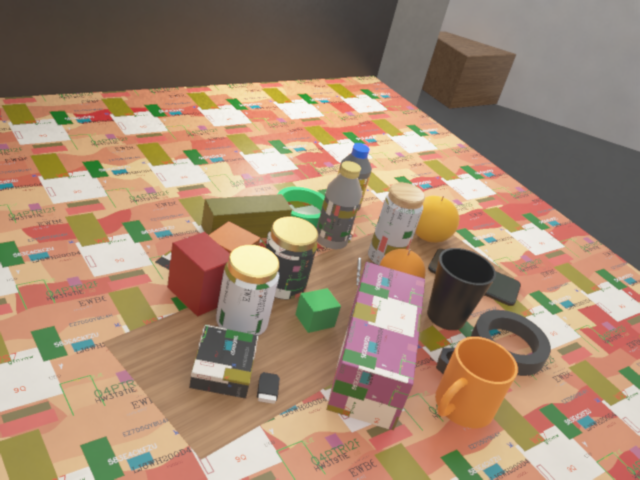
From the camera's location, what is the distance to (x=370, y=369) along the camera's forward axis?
80.2 cm

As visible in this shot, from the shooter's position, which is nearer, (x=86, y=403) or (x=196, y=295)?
(x=86, y=403)

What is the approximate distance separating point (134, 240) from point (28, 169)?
0.243m

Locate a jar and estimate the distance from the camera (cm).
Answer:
(248, 290), 86.2 cm

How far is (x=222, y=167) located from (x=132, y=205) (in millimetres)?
210

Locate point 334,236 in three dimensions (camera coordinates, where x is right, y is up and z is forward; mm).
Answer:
(23, 6, 1111)

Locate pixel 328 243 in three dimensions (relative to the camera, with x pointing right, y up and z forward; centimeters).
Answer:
(1.4, -0.6, 112.0)

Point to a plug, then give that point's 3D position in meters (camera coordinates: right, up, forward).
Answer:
(268,387), at (-0.062, -0.179, 0.842)

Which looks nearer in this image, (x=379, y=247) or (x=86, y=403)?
(x=86, y=403)

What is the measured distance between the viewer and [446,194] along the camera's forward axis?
135.7 centimetres

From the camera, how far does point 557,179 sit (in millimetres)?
3459

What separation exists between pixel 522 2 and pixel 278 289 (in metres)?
3.340

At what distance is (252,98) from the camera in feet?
4.990

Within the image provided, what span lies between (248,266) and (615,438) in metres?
0.533

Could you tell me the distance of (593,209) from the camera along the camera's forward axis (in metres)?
3.277

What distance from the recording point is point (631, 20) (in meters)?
3.677

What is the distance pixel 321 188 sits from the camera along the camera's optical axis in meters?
1.273

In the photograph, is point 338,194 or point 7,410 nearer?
point 7,410

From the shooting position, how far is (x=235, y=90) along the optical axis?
1535 mm
